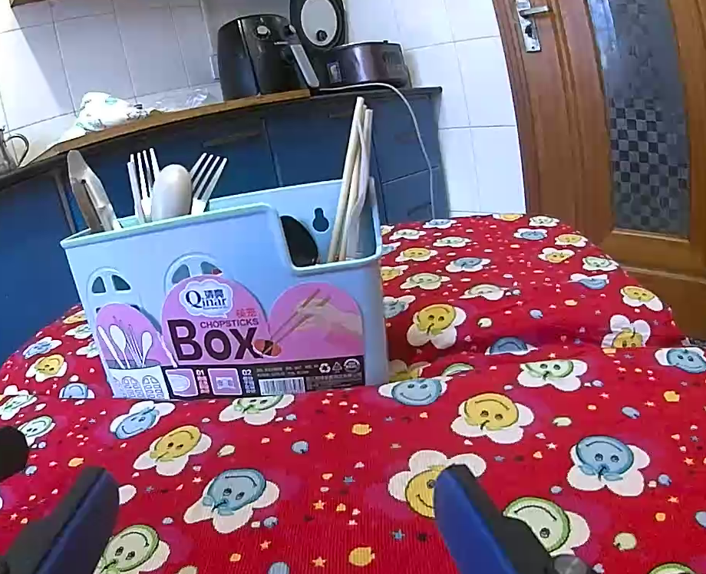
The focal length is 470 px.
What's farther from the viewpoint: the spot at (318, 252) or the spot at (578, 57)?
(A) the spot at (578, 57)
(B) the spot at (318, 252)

A

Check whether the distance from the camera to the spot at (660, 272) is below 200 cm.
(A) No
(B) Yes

B

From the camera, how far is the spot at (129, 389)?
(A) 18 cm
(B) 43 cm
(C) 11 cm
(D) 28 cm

D

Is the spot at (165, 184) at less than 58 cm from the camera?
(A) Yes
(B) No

A

